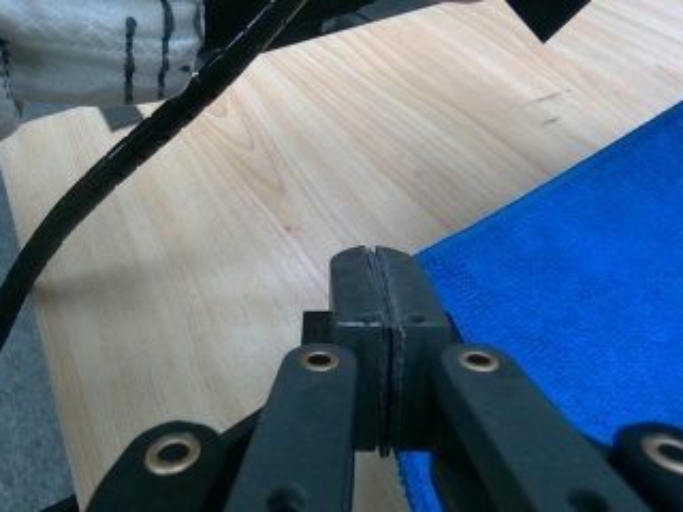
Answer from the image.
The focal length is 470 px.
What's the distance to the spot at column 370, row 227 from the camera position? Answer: Approximately 23.2 centimeters.
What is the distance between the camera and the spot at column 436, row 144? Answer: Approximately 27.5 centimeters.
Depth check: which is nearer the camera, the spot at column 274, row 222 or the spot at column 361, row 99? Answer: The spot at column 274, row 222.
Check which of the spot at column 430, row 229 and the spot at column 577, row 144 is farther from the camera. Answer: The spot at column 577, row 144.
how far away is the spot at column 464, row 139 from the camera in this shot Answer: Approximately 27.8 centimeters.
